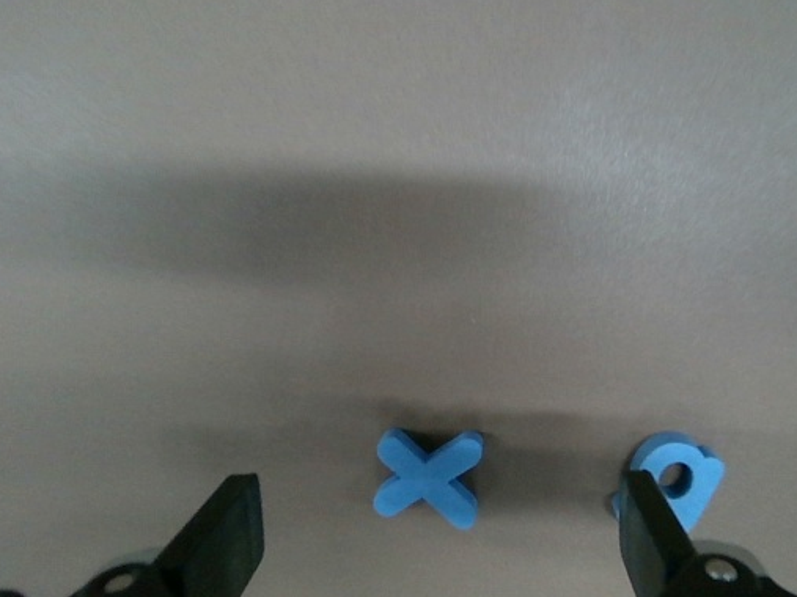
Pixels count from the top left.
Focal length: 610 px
* **side offset the small blue X-shaped letter seen at (429, 478):** 0.5 centimeters to the left
* **fingertip plane to the small blue X-shaped letter seen at (429, 478):** 2.4 centimeters
